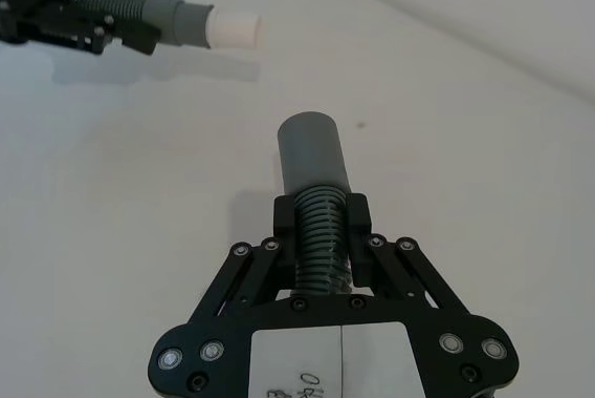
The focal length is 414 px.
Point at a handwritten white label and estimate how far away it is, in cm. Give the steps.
Pixel: (323, 376)
Edge pixels: (250, 370), (417, 370)
Size in pixels = 417 - 250 = 167 px
Physical size ~ 4.1 cm
Depth = focal length * physical size / size in pixels = 414 * 4.1 / 167 = 10.2 cm
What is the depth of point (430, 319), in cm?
11.3
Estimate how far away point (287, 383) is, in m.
0.100
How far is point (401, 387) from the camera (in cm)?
9.8
